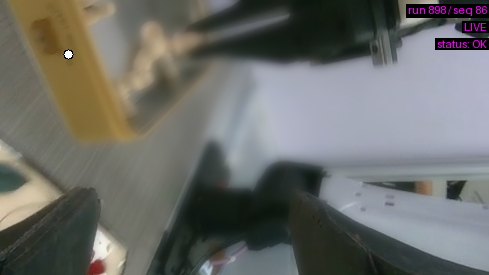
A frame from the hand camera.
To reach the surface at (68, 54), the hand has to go left.
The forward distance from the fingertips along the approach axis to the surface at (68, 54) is 140 millimetres.
